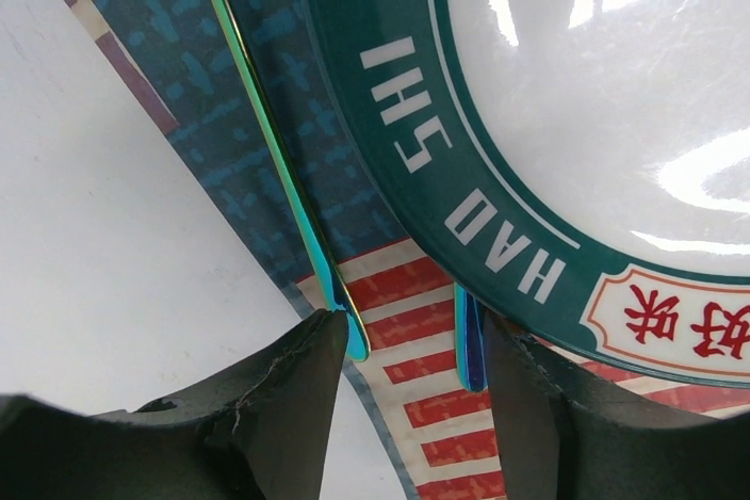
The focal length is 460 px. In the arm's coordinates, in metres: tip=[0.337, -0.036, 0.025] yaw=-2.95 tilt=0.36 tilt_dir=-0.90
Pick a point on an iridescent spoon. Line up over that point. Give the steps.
Iridescent spoon: at (338, 292)
Where the gripper would land: (414, 306)
Error right in the image ~ -0.025 m
Error up in the image ~ 0.005 m
Image right, in the arm's axes = (cos(yaw), sin(yaw)) = (cos(-2.95), sin(-2.95)) = (-0.982, -0.190)
Image up, in the arm's axes = (-sin(yaw), cos(yaw)) = (0.190, -0.982)
Move = error right * image right + error up * image up = -0.025 * (-0.982, -0.190) + 0.005 * (0.190, -0.982) = (0.026, 0.000) m
New position = tip + move = (0.337, -0.036) + (0.026, 0.000) = (0.363, -0.036) m
Distance to move = sqrt(0.026**2 + 0.000**2) = 0.026 m
Already lined up (within 0.02 m)? 0.026 >= 0.02, so no
